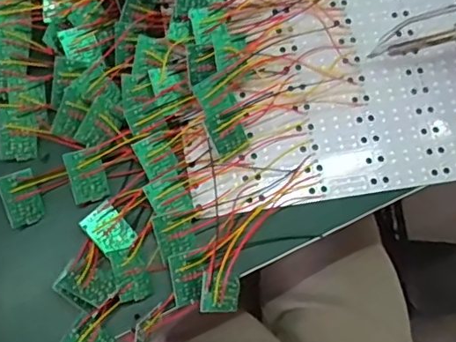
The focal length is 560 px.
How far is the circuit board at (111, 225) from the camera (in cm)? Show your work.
Edge pixels: (94, 209), (128, 249)
Real span ≈ 3.5 cm
Apparent span = √((128 - 94)² + (249 - 209)²) = 52 px
Depth = focal length · real span / apparent span = 560 · 3.5 / 52 = 37.7 cm
